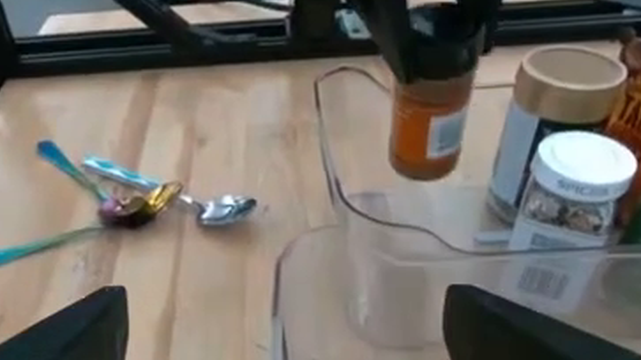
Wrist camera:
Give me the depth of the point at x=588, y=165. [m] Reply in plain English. The point at x=588, y=165 lies at roughly 0.306 m from the camera.
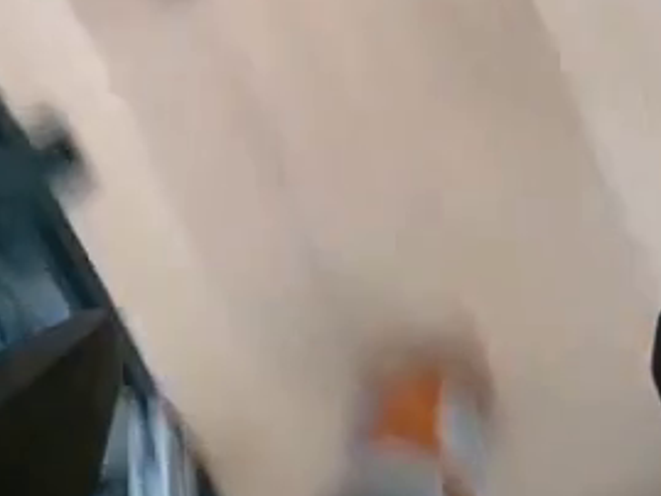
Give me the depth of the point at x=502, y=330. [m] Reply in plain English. The point at x=502, y=330 lies at roughly 0.268 m from the camera.
